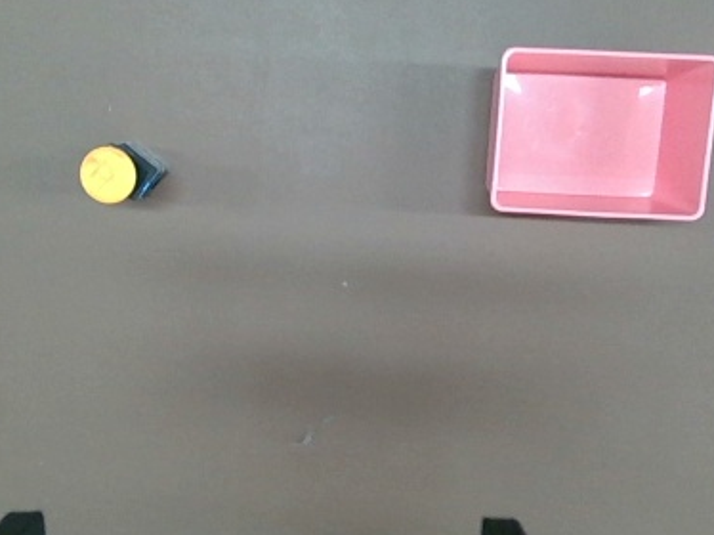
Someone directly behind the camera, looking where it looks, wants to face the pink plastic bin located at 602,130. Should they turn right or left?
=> right
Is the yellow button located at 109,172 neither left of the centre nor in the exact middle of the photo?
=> no
